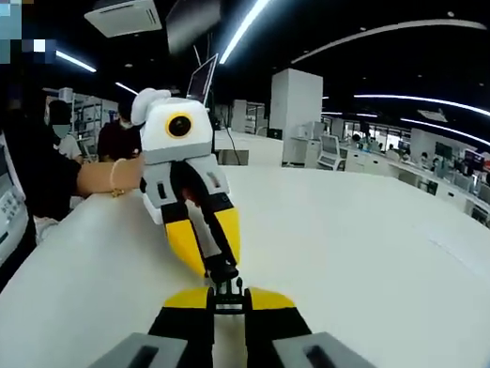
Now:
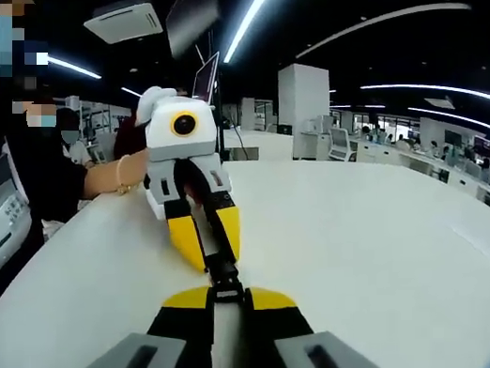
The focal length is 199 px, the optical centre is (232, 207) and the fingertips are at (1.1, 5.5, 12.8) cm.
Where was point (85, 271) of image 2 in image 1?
[83, 275]
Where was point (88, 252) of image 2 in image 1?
[85, 254]
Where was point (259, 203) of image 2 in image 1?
[255, 207]
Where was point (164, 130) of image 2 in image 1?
[159, 132]
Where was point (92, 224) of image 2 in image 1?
[87, 224]
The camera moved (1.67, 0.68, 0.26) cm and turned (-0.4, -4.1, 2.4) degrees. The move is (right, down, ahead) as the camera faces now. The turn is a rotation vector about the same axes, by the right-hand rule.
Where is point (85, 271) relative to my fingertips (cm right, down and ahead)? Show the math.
In image 1: (83, 275)
Lens distortion: significant, but it mostly cancels in the depth
Corrected for the turn = (83, 275) rotated by (0.4, 4.1, -2.4) degrees = (107, 276)
Parallax in x = 107 - 85 = 22 px
Pixels from centre = 107 - 232 = -125 px
Depth = (focal length * move right - pixels from centre * move ahead) / parallax = (199 * 1.67 - (-125) * 0.26) / 22 = (332.33 - (-32.5)) / 22 = 364.83 / 22 = 16.6 cm
Right of the camera: about -16.2 cm
Down from the camera: about 7.1 cm
From the fingertips = (right, down, depth) - fingertips = (-16.2, 7.1, 16.6) - (1.1, 5.5, 12.8) = (-17.3, 1.6, 3.8) cm
Would the fingertips close on that exact spot? no
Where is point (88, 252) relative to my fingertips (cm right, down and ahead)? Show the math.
In image 1: (85, 254)
Lens distortion: significant, but it mostly cancels in the depth
Corrected for the turn = (85, 254) rotated by (0.4, 4.1, -2.4) degrees = (108, 256)
Parallax in x = 108 - 88 = 20 px
Pixels from centre = 108 - 232 = -124 px
Depth = (focal length * move right - pixels from centre * move ahead) / parallax = (199 * 1.67 - (-124) * 0.26) / 20 = (332.33 - (-32.24)) / 20 = 364.57 / 20 = 18.2 cm
Right of the camera: about -16.7 cm
Down from the camera: about 5.2 cm
From the fingertips = (right, down, depth) - fingertips = (-16.7, 5.2, 18.2) - (1.1, 5.5, 12.8) = (-17.8, -0.3, 5.4) cm
Would the fingertips close on that exact spot? no
